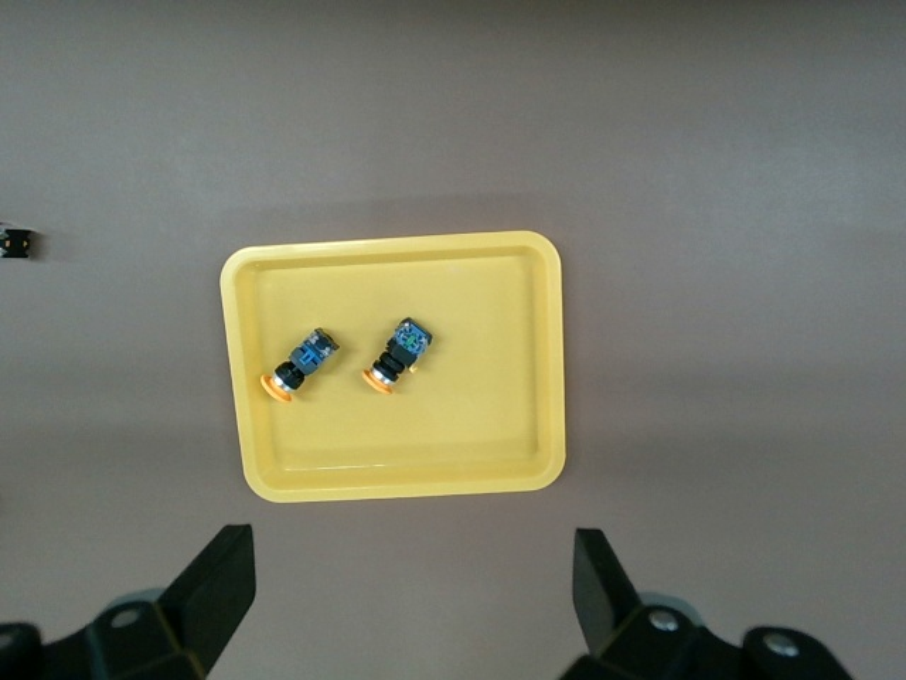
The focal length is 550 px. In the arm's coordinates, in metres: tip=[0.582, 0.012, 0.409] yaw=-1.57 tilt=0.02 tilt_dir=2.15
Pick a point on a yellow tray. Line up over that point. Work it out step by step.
Yellow tray: pixel (470, 424)
Going straight down, the gripper lands at: (450, 348)
Error right in the image ~ 0.021 m
Error up in the image ~ -0.082 m
Image right, in the arm's axes = (cos(yaw), sin(yaw)) = (cos(-1.57), sin(-1.57)) = (0.001, -1.000)
Image up, in the arm's axes = (-sin(yaw), cos(yaw)) = (1.000, 0.001)
Move = error right * image right + error up * image up = 0.021 * (0.001, -1.000) + (-0.082) * (1.000, 0.001) = (-0.082, -0.021) m
New position = tip + move = (0.582, 0.012) + (-0.082, -0.021) = (0.500, -0.009) m
Distance to move = sqrt((-0.082)**2 + (-0.021)**2) = 0.085 m
Lined up before moving (within 0.02 m)? 0.085 >= 0.02, so no
